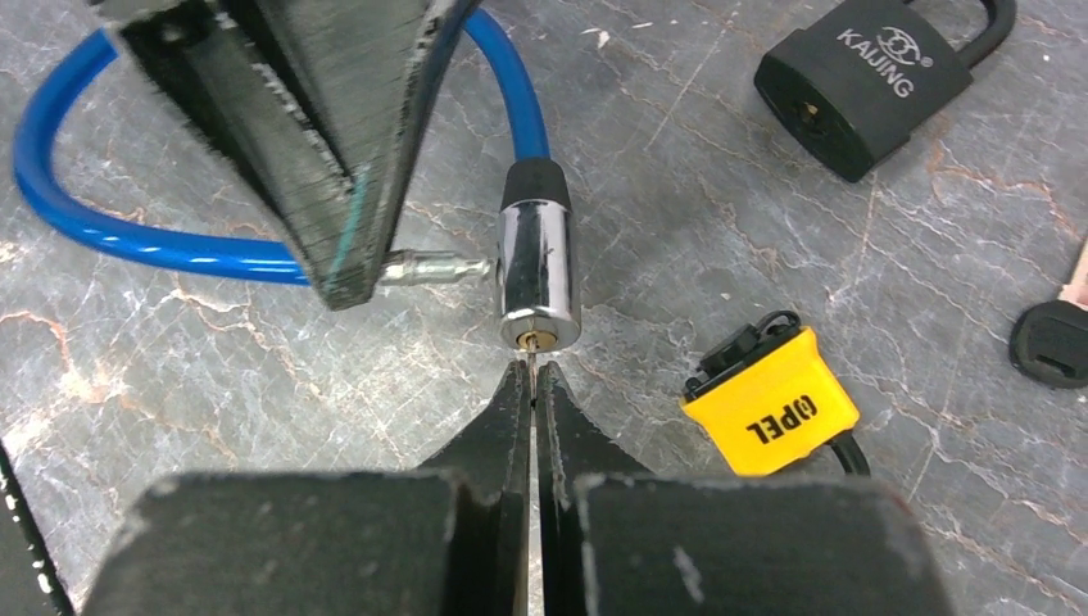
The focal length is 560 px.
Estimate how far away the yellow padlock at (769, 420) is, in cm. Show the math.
Real span ≈ 4.4 cm
Opposite edges: (719, 449), (838, 381)
Apparent span = √((838 - 719)² + (449 - 381)²) = 137 px
Distance from the camera = focal length · real span / apparent span = 560 · 4.4 / 137 = 18.0 cm
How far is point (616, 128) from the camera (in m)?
0.230
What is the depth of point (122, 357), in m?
0.253
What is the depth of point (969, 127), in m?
0.207
